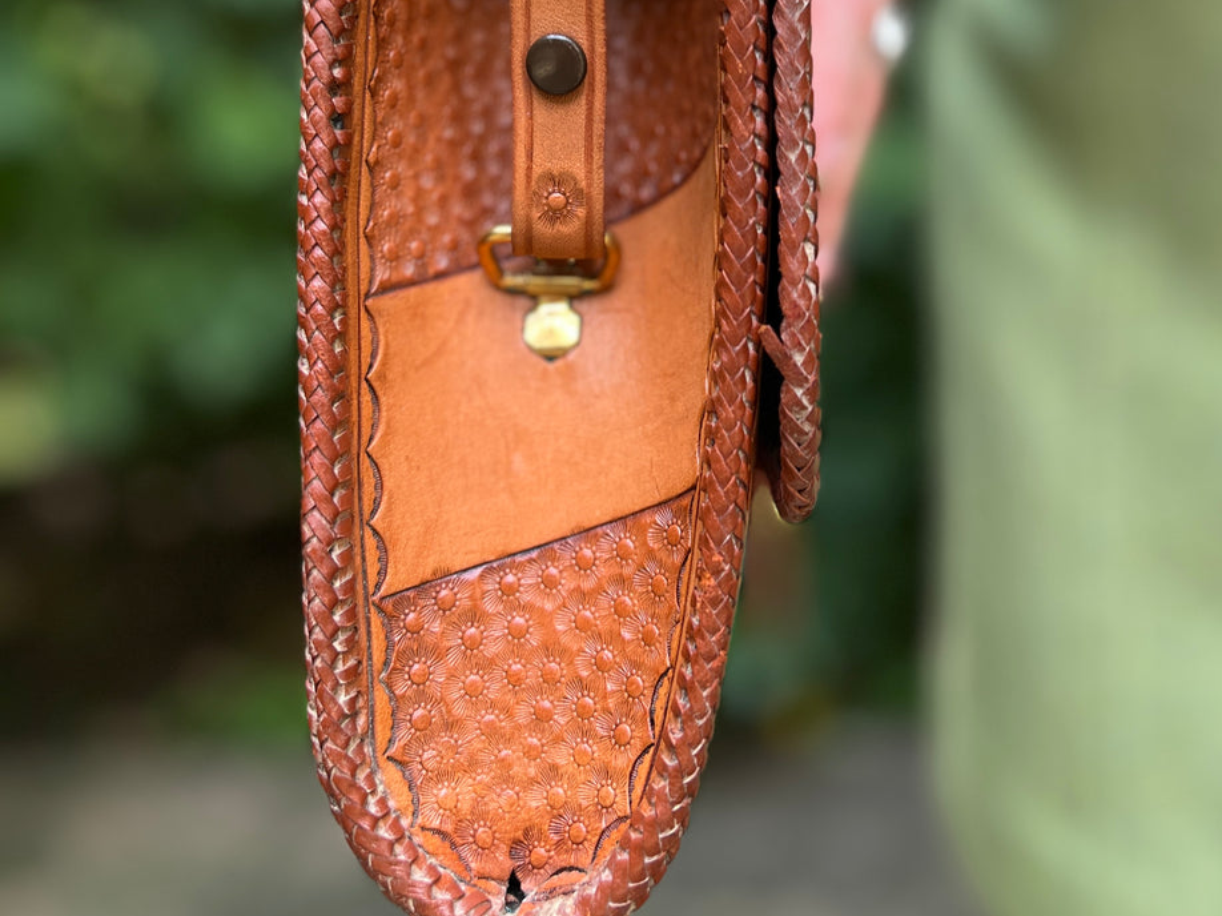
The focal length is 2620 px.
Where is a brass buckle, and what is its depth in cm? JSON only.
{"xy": [549, 292], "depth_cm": 55.5}
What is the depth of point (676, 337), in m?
0.55
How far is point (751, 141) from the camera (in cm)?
50.7
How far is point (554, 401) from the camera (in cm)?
54.8
